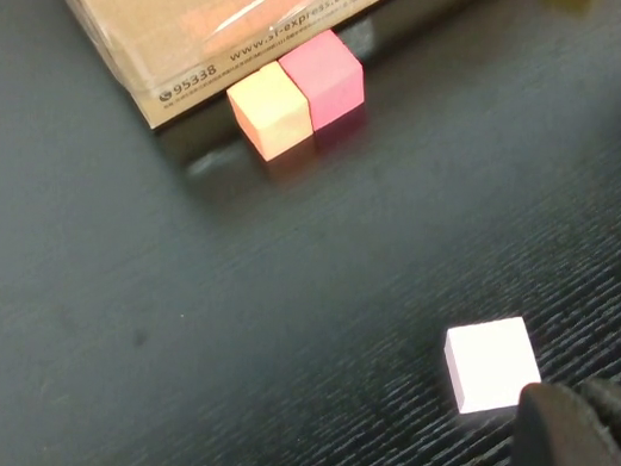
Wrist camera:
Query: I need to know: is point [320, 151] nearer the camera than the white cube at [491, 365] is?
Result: no
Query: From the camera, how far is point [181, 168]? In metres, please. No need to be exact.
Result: 0.45 metres
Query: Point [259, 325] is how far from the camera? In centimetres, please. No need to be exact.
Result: 40 centimetres
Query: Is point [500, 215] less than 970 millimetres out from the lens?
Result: yes
